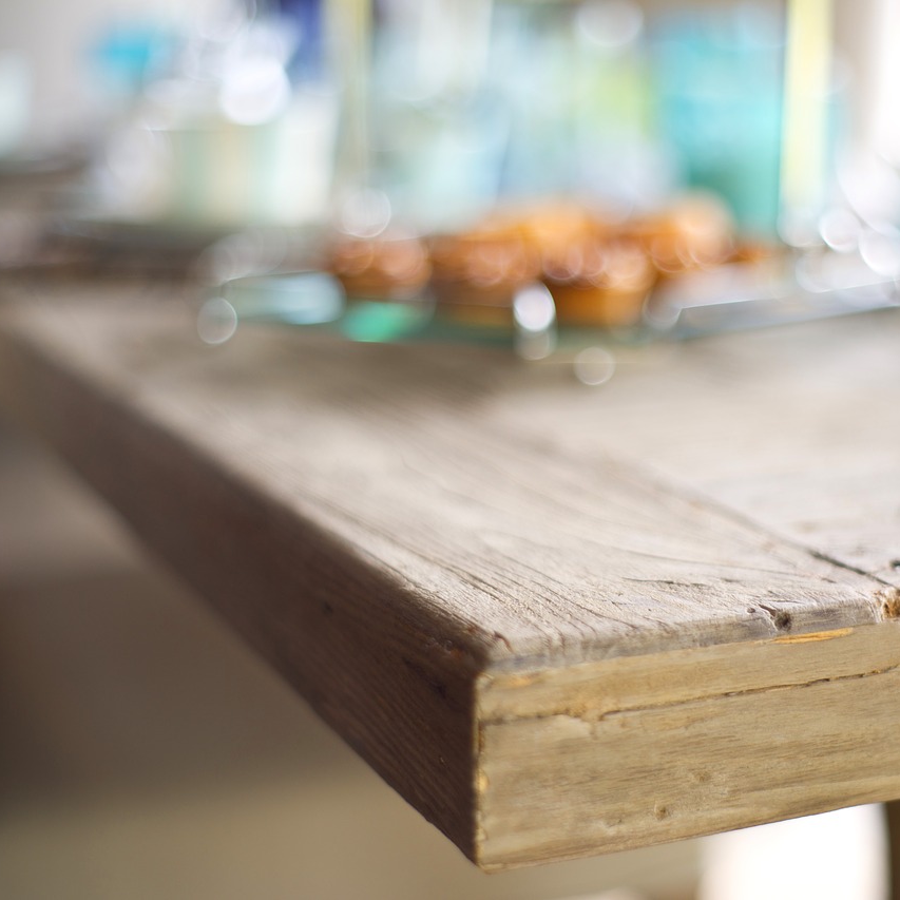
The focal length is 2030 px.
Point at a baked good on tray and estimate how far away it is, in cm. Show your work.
Position in the image: (380, 266)
Edge pixels: (327, 264), (428, 269)
Apparent size = sqrt((428 - 327)^2 + (269 - 264)^2) = 101 px
Physical size: about 6.0 cm
Distance from the camera = focal length * physical size / apparent size = 2030 * 6.0 / 101 = 120.6 cm
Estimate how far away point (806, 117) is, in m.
1.432
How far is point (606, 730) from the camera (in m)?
0.749
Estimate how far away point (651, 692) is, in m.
0.754
